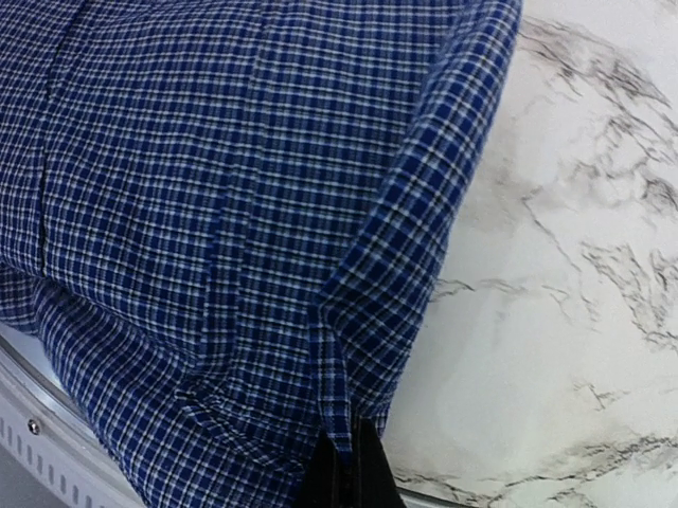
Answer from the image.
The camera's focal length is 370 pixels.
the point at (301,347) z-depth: 131 mm
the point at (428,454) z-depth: 127 mm
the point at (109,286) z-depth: 134 mm
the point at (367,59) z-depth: 137 mm
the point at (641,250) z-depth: 119 mm
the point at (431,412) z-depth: 127 mm
